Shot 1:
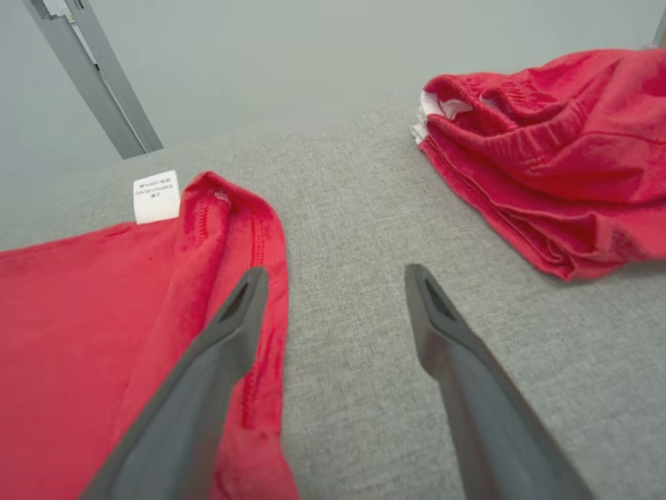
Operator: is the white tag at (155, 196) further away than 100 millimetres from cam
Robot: Yes
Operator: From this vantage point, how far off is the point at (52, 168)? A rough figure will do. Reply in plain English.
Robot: The camera's distance to the point at (52, 168) comes out to 567 millimetres.
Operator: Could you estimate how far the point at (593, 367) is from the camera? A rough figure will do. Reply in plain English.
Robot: The range from the camera to the point at (593, 367) is 123 millimetres.
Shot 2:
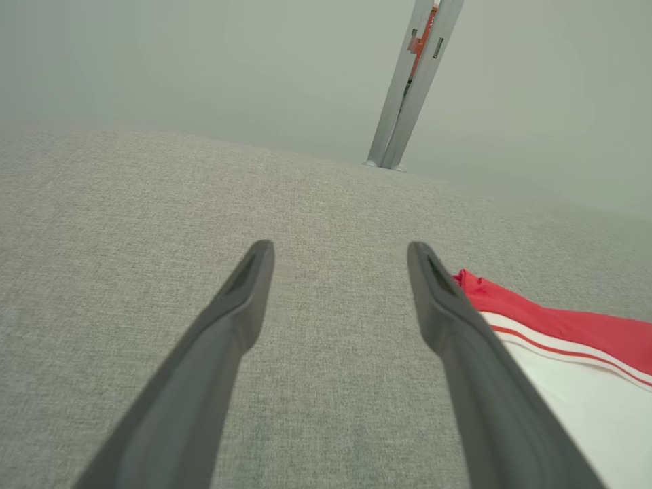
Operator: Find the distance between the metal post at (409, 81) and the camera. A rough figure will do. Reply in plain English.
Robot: From where the picture was taken, the metal post at (409, 81) is about 620 millimetres away.
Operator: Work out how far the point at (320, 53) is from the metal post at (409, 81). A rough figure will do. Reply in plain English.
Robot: The point at (320, 53) and the metal post at (409, 81) sit about 179 millimetres from each other.
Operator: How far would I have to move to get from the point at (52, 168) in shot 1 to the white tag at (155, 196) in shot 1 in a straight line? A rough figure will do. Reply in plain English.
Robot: The vector from the point at (52, 168) in shot 1 to the white tag at (155, 196) in shot 1 has a length of 540 millimetres.
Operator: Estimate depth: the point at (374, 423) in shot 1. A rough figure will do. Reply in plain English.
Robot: The depth of the point at (374, 423) in shot 1 is 117 millimetres.
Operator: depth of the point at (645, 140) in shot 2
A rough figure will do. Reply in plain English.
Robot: Relative to the camera, the point at (645, 140) in shot 2 sits at a depth of 710 millimetres.
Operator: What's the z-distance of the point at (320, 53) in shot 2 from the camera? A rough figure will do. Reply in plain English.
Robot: As far as I can tell, the point at (320, 53) in shot 2 is 578 millimetres from the camera.
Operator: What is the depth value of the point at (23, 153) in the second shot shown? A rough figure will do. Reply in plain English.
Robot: From where the picture was taken, the point at (23, 153) in the second shot shown is about 287 millimetres away.
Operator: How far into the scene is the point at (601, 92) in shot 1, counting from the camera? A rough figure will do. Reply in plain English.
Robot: The point at (601, 92) in shot 1 has a depth from the camera of 153 millimetres.
